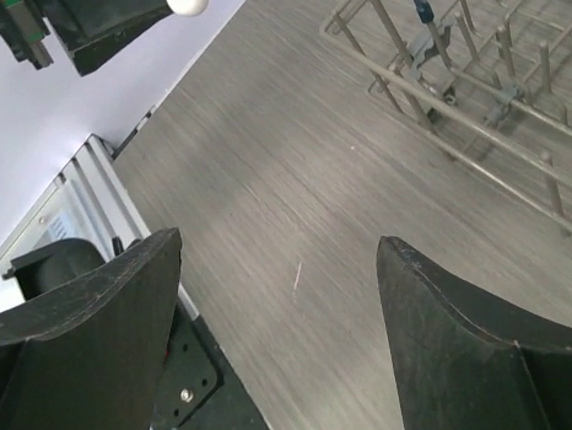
proximity winner the surface at (x=295, y=358) vs the surface at (x=271, y=81):
The surface at (x=295, y=358)
proximity winner the surface at (x=336, y=127) vs the surface at (x=496, y=41):
The surface at (x=496, y=41)
proximity winner the surface at (x=387, y=128) vs the surface at (x=96, y=132):
The surface at (x=387, y=128)
the surface at (x=346, y=297) camera depth:
0.395m
spatial distance the surface at (x=387, y=128) to the surface at (x=496, y=41):
0.114m
